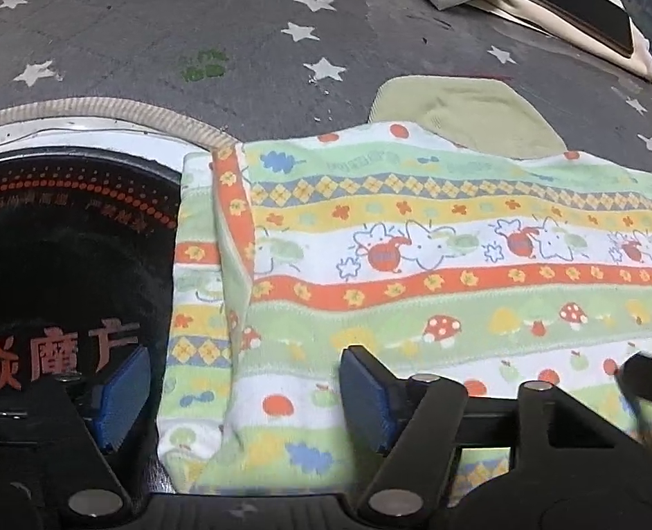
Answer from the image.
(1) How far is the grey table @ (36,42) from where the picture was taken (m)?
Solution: 0.282 m
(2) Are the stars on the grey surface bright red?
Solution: No, the stars on the grey surface are white or pale grey.
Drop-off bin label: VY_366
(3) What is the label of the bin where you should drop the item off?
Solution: The drop-off bin's label is VY_366.
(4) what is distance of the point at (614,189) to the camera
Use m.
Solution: 0.260 m
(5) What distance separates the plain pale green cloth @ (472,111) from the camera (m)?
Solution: 0.286 m
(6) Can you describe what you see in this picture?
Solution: A colourful striped cloth printed with rabbits, mushrooms and flowers lies on a grey star-patterned surface beside a round black object with reddish characters, with a plain pale green piece behind it and black gripper parts with blue pads in the foreground.
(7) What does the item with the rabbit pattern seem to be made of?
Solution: It seems to be made of soft fabric.
